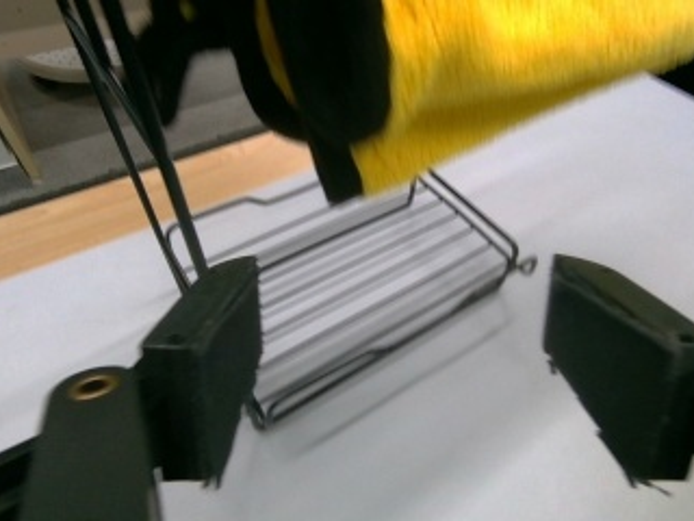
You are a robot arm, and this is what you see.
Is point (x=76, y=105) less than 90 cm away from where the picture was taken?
Nope.
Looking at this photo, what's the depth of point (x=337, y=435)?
Its depth is about 27 cm.
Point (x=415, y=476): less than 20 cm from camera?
Nope.
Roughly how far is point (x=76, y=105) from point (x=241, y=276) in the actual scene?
Around 179 cm.
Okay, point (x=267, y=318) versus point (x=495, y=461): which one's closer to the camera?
I'd say point (x=495, y=461).
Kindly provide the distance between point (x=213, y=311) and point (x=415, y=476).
It comes to 22 cm.
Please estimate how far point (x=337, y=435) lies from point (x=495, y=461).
Best guess: 9 cm.
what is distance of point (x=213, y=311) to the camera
Roughly 8 cm.
